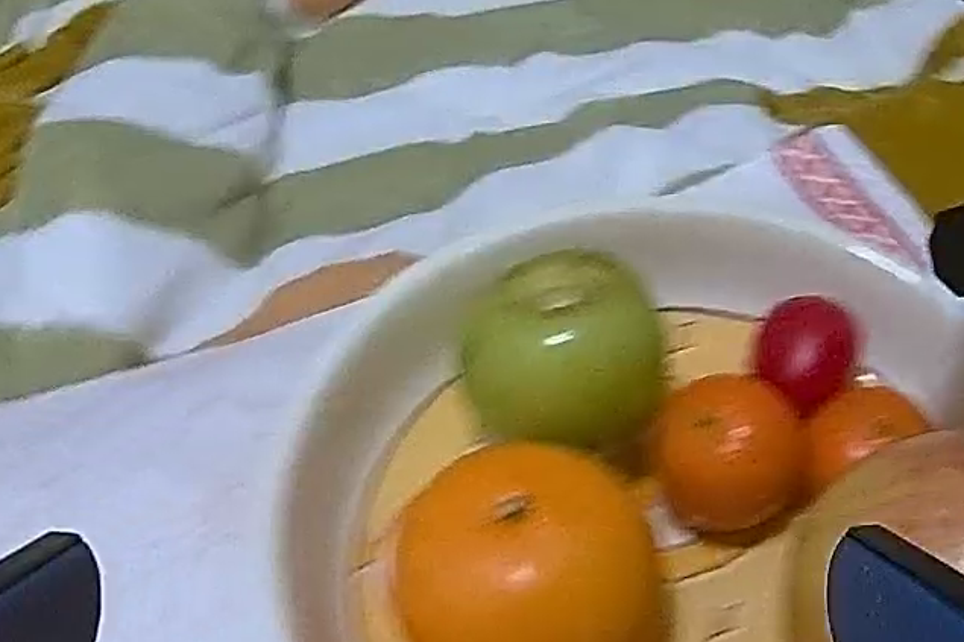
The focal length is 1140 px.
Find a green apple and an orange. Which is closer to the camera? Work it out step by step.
Green apple: pixel (565, 339), depth ≈ 26.1 cm
Orange: pixel (522, 557), depth ≈ 22.0 cm
Depths: 22.0 < 26.1
Closer: orange
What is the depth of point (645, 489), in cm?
28.2
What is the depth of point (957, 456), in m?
0.207
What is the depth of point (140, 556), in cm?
27.6
